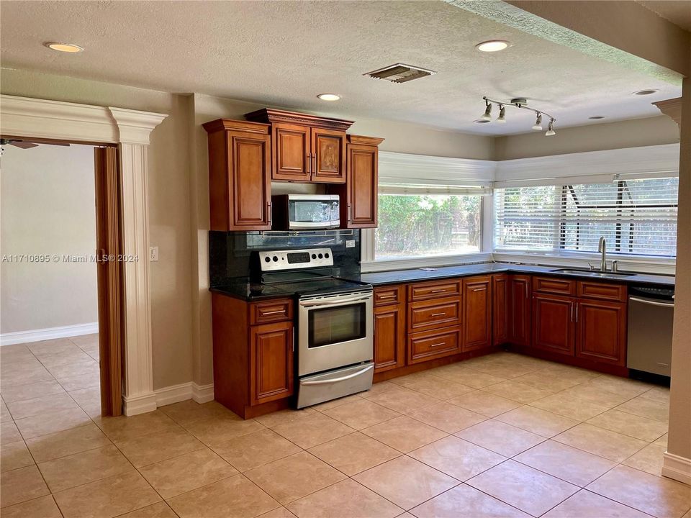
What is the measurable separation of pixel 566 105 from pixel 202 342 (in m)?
3.47

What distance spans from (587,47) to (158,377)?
3.47 meters

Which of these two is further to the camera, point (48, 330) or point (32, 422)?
point (48, 330)

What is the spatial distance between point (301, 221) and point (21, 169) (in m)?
3.65

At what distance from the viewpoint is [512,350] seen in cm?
544

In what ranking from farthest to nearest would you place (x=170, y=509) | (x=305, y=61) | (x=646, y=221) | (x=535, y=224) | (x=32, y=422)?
(x=535, y=224), (x=646, y=221), (x=32, y=422), (x=305, y=61), (x=170, y=509)

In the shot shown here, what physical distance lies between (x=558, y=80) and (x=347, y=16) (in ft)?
5.92

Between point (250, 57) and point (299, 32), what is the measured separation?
50 cm

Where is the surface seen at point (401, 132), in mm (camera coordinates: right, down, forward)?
(550, -1246, 5156)

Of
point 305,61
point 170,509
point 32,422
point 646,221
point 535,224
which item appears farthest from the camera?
point 535,224

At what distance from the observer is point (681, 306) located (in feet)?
8.98

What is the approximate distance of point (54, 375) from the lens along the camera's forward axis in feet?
15.3

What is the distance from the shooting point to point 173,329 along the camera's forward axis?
3.98m

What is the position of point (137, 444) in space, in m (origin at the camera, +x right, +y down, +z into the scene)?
(-1.30, 1.16, 3.27)

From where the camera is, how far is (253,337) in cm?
360

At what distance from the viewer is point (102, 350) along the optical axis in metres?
3.80

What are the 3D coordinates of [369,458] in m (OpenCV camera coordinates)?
(0.14, 1.17, 3.06)

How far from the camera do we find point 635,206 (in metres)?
4.99

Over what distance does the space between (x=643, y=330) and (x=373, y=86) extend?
118 inches

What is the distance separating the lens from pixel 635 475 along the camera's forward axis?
2.85 m

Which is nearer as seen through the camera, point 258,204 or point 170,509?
point 170,509

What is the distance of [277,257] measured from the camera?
4211 millimetres

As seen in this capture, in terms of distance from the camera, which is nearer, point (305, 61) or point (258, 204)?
point (305, 61)
